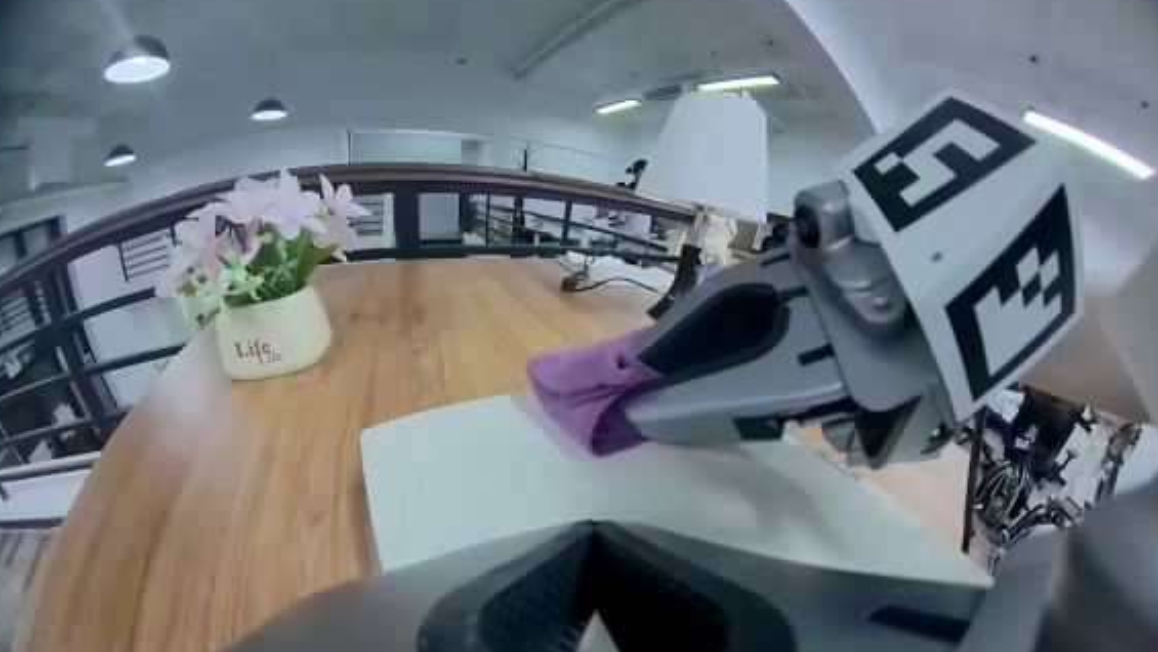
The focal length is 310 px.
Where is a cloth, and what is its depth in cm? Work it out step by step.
Position in the image: (581, 386)
Endpoints: (586, 347), (612, 451)
Apparent size = √((612 - 586)² + (451 - 347)²) = 107 px
Real size ≈ 5.5 cm
Depth = focal length · real size / apparent size = 310 · 5.5 / 107 = 15.9 cm
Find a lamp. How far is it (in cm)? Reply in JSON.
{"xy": [708, 160], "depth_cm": 37.3}
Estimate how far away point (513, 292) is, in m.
0.562
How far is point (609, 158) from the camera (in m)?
5.274
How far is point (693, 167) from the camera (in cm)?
37.9
